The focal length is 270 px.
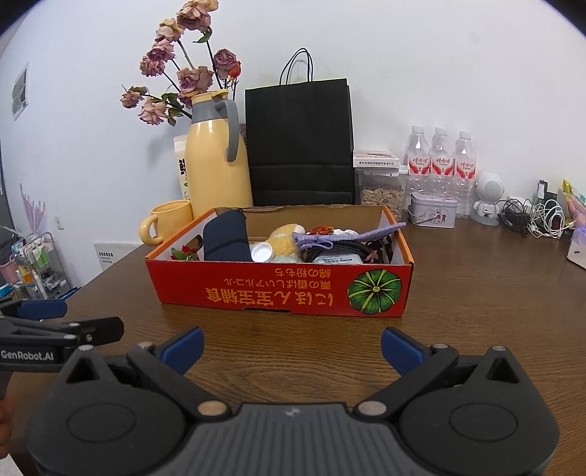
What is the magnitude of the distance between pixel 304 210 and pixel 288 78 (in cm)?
41.0

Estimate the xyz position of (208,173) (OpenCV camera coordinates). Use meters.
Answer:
(-0.173, -0.185, 0.514)

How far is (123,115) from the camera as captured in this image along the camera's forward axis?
0.765 meters

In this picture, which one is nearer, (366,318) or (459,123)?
(366,318)

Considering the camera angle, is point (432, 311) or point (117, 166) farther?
point (117, 166)

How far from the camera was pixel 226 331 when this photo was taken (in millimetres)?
300

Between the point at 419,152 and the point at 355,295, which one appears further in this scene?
the point at 419,152

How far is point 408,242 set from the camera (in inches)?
19.16

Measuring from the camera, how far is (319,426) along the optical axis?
50 millimetres

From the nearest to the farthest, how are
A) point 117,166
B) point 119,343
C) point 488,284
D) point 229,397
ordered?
point 229,397 → point 119,343 → point 488,284 → point 117,166

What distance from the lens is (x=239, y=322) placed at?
314 mm

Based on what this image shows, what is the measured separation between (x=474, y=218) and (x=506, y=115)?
31.4 centimetres

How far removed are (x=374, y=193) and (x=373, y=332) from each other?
14.98 inches

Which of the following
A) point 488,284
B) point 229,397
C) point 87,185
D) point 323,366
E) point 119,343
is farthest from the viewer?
point 87,185

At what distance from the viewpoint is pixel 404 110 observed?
56.9 cm

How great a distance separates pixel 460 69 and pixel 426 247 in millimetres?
500

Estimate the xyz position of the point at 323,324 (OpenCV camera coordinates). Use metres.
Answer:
(0.034, 0.068, 0.302)

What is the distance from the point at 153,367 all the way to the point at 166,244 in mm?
335

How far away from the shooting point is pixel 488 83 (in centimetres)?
45.2

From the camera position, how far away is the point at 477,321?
27.3cm

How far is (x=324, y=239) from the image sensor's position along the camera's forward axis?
0.326 metres

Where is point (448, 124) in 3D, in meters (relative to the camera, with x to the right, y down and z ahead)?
(0.396, -0.358, 0.548)

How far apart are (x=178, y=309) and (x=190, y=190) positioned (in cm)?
31.4
